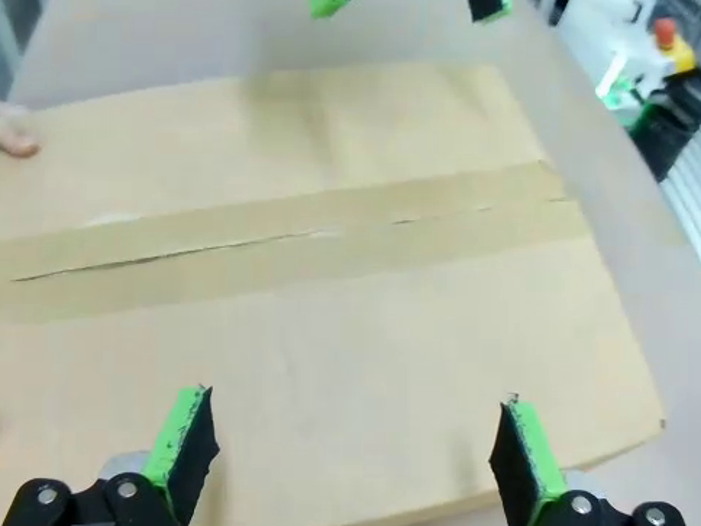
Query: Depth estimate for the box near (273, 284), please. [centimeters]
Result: Approximately 23.1 centimeters.
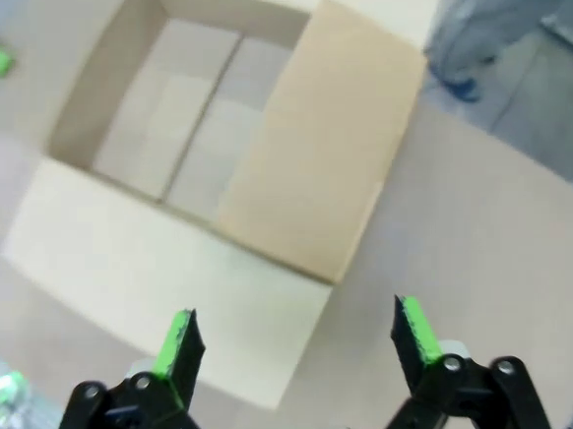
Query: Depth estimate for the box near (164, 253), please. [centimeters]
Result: Approximately 31.8 centimeters.
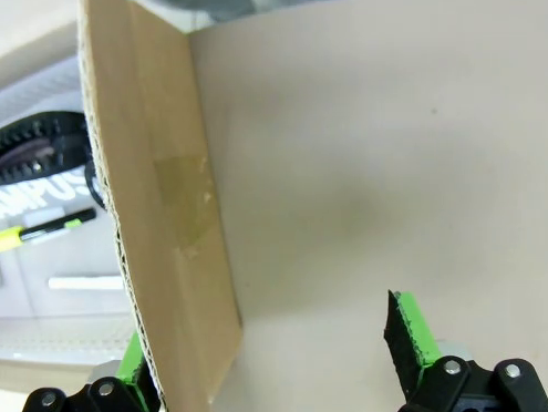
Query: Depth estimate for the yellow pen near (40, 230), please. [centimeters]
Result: Approximately 32.7 centimeters.
